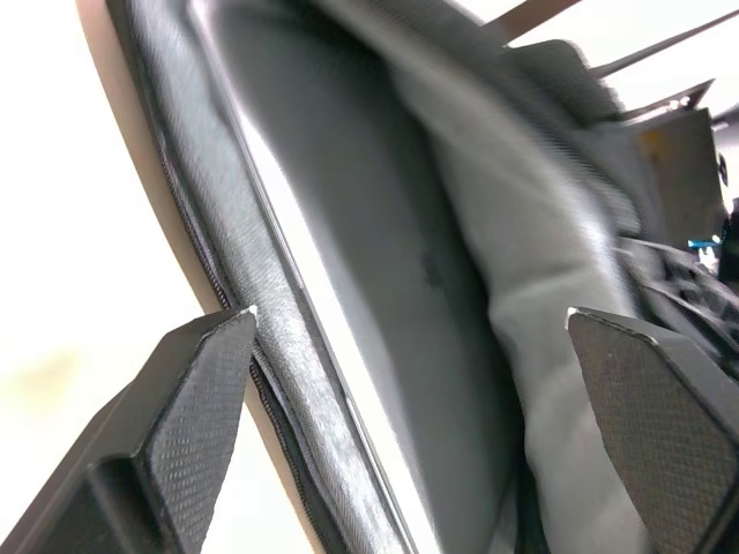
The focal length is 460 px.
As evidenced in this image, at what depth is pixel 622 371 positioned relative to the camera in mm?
83

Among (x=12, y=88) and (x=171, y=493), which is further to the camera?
(x=12, y=88)

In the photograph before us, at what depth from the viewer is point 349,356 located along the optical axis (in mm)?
169

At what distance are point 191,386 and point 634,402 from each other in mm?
75

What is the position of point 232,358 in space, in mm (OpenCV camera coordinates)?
(-27, 16, 90)

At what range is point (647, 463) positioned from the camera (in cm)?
7.6

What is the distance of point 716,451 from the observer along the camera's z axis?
62mm

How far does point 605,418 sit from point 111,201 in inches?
5.85

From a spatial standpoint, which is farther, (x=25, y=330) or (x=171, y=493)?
(x=25, y=330)

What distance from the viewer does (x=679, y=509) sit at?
68mm

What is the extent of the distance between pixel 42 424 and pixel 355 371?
96 millimetres

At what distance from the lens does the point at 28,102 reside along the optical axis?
0.134 m

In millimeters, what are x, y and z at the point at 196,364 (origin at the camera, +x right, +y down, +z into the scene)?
(-28, 14, 72)

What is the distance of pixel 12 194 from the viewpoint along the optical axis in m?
0.121

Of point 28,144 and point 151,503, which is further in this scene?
point 28,144

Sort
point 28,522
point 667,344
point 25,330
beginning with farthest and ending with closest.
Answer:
point 25,330, point 667,344, point 28,522

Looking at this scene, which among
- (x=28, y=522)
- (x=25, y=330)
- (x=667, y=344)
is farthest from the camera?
(x=25, y=330)

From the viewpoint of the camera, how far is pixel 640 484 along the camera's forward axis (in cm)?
7.8

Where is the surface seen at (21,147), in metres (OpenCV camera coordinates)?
(-0.100, -0.037, 0.128)

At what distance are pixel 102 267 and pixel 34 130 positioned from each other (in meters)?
0.045

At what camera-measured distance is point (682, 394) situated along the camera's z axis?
6.7 cm

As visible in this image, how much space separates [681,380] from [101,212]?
0.152 metres
